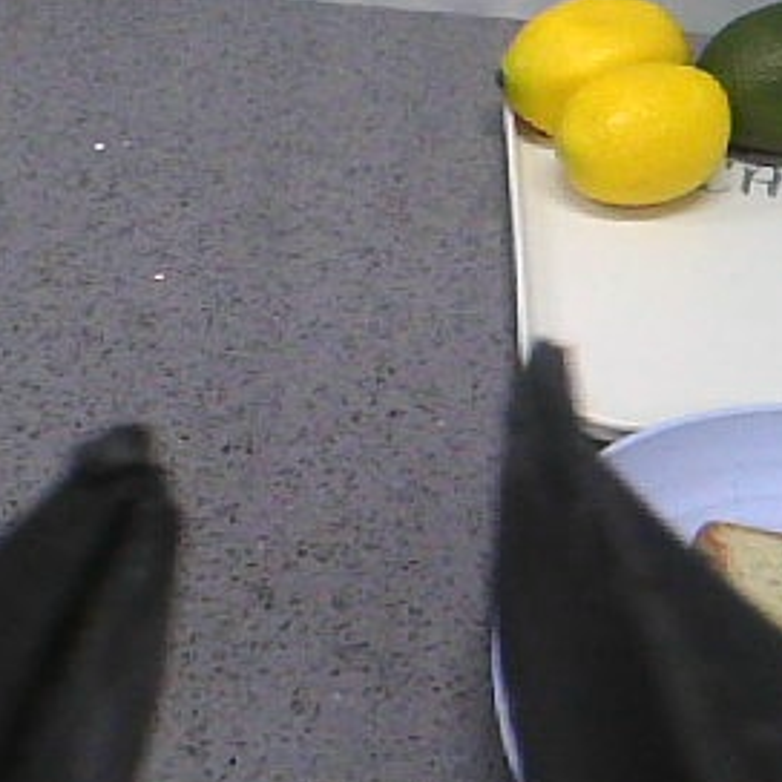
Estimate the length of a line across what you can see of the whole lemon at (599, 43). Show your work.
True span: about 7.9 cm
Endpoints: (503, 94), (666, 9)
Apparent span = sqrt((666 - 503)^2 + (94 - 9)^2) = 184 px
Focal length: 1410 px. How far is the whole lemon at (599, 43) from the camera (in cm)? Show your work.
Distance from the camera = focal length * true span / apparent span = 1410 * 7.9 / 184 = 60.5 cm
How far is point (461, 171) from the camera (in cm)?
60.6
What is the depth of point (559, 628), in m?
0.107
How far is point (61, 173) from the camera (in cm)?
58.0
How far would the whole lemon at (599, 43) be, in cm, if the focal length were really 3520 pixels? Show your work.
Distance from the camera = focal length * true span / apparent span = 3520 * 7.9 / 184 = 151.1 cm
